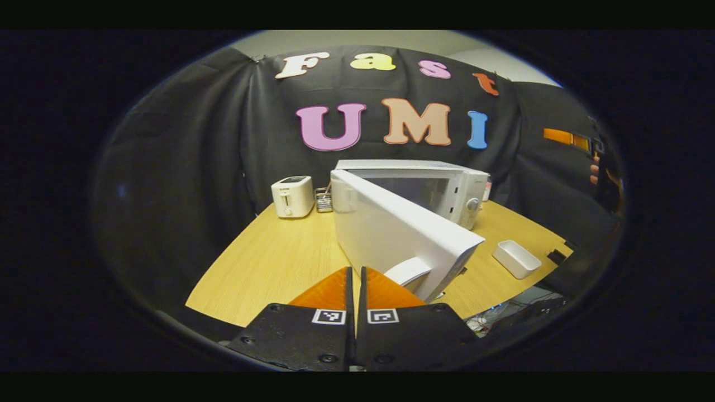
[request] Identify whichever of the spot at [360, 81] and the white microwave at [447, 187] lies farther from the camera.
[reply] The spot at [360, 81]
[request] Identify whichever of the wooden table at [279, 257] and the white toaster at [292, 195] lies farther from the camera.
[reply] The white toaster
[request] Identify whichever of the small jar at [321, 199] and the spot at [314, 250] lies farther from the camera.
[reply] The small jar at [321, 199]
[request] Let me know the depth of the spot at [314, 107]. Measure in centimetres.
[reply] 67.1 centimetres
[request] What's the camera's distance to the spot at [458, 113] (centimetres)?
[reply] 69.4 centimetres
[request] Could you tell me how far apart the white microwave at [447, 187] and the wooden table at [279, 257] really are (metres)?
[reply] 0.508 metres
